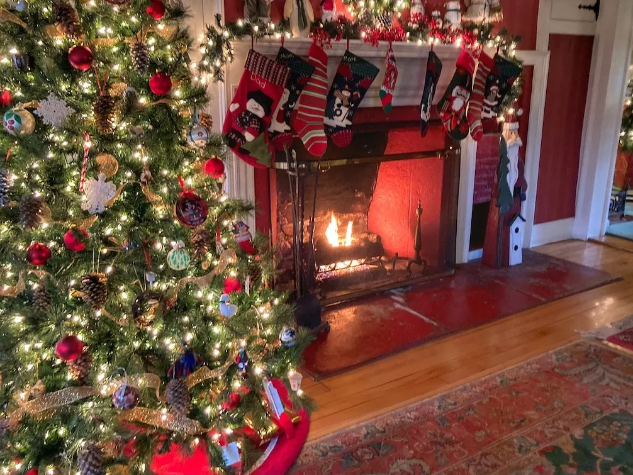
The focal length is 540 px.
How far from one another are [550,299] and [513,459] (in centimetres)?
145

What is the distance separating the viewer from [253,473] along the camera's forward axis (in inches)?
66.7

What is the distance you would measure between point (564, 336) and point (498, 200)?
1.03 m

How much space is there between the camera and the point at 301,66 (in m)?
2.38

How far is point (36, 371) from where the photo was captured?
1417 millimetres

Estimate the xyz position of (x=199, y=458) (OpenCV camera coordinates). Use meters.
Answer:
(-0.37, 0.71, 1.73)

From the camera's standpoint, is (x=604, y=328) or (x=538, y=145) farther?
(x=538, y=145)

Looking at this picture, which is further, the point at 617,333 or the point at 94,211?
the point at 617,333

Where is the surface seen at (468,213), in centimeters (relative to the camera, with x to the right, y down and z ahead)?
(97, -15, 347)

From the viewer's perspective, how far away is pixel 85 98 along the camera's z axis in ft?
4.52

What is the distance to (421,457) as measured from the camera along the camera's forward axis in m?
1.78

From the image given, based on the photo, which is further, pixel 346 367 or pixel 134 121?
pixel 346 367

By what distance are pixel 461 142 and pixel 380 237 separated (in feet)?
2.45

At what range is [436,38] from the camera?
282 centimetres

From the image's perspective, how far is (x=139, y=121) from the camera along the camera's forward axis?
145 cm

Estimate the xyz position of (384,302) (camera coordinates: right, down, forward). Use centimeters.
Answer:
(37, 36, 299)

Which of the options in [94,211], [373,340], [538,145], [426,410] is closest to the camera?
[94,211]

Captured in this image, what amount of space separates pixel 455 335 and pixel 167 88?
183 centimetres

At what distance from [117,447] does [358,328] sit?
57.0 inches

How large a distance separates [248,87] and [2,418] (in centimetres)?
151

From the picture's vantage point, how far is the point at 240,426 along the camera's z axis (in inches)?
65.0

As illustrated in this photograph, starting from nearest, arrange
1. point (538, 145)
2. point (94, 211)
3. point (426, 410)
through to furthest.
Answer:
point (94, 211) → point (426, 410) → point (538, 145)

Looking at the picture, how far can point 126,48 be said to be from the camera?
1.42m
